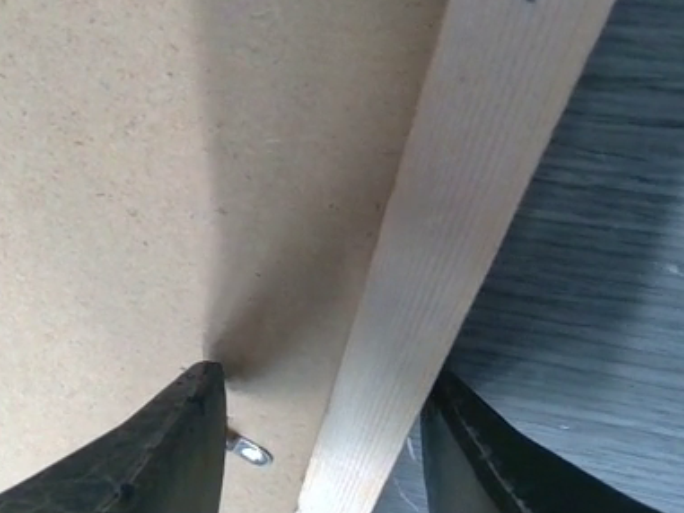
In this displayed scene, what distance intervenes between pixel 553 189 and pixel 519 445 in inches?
1.42

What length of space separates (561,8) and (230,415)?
4.41 inches

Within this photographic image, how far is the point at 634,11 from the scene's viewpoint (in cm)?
9.1

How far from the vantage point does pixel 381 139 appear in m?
0.104

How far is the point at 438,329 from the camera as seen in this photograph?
4.35 inches

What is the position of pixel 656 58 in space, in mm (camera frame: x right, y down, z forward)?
(38, -24, 94)

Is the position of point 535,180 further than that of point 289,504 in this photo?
No

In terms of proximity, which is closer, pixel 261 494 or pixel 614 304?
pixel 614 304

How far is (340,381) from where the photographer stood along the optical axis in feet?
0.417

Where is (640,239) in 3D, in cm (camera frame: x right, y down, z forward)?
(4.3, -0.2, 11.1)

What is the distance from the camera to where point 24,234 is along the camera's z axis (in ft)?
0.465

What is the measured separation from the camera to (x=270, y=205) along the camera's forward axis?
0.389ft

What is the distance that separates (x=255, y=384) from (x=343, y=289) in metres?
0.036

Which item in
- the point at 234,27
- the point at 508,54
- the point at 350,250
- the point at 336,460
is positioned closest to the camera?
the point at 508,54

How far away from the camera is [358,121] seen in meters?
0.103

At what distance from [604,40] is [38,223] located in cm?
9.8

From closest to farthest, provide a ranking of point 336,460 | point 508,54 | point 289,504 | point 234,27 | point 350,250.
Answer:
point 508,54 < point 234,27 < point 350,250 < point 336,460 < point 289,504

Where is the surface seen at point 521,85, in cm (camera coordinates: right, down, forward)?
(1.9, -1.8, 8.1)

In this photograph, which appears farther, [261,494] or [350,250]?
[261,494]

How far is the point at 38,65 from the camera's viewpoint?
0.114 metres

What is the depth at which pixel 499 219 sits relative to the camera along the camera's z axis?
0.310 ft

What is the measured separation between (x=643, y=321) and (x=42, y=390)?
132 millimetres

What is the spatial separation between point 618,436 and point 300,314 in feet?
0.205
